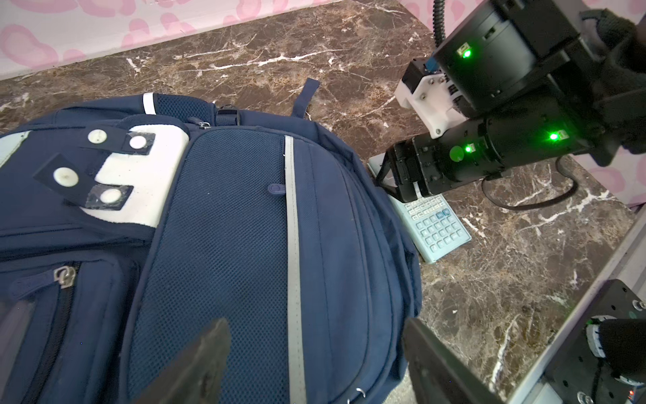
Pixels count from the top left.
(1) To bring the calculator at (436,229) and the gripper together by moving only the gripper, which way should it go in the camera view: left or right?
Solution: right
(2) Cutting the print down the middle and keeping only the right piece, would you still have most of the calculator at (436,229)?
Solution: yes
